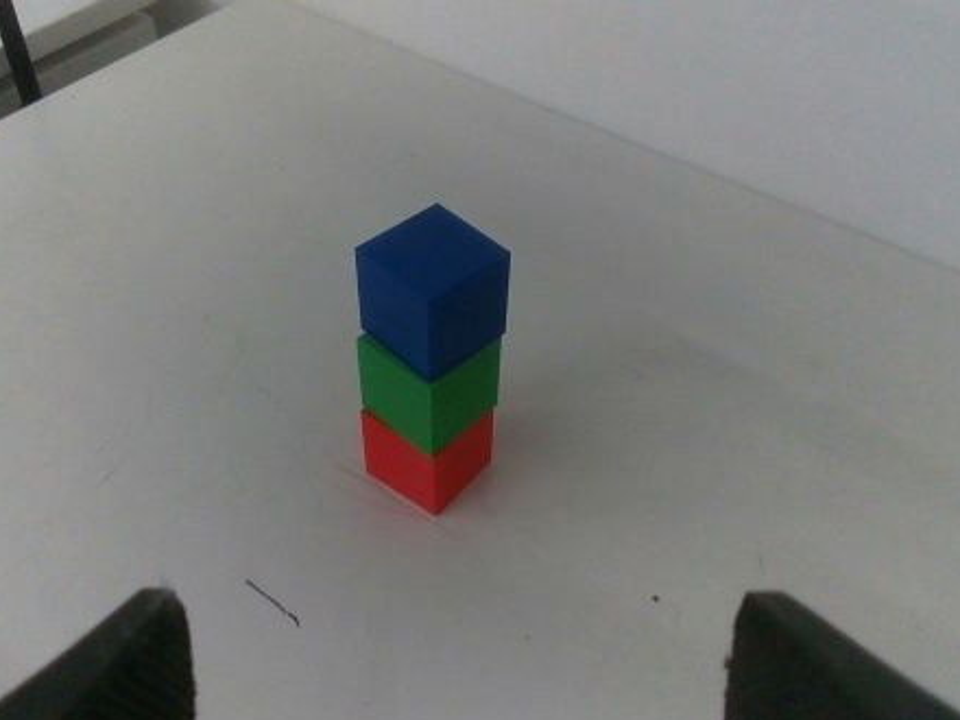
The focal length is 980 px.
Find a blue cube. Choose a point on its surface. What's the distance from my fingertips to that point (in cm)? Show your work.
Where the fingertips would meet: pixel (456, 664), depth ≈ 11.9 cm
Blue cube: pixel (433, 265), depth ≈ 41.6 cm
Forward = object depth − fingertip depth = 41.6 − 11.9 = 29.7 cm
Right of the fingertips ≈ 0.9 cm
Down from the fingertips ≈ -8.8 cm
Straight-line distance = √(forward² + right² + down²) = √(29.7² + 0.9² + (-8.8)²) = 31.0 cm
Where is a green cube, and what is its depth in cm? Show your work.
Location: (422, 406)
Opposite edges: (362, 393), (495, 399)
Span in pixels = √((495 − 362)² + (399 − 393)²) = 133 px
Actual span ≈ 6.7 cm
Depth = focal length × actual span / span in pixels = 980 × 6.7 / 133 = 49.4 cm
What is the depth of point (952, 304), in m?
0.628
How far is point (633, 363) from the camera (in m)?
0.594
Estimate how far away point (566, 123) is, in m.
0.776
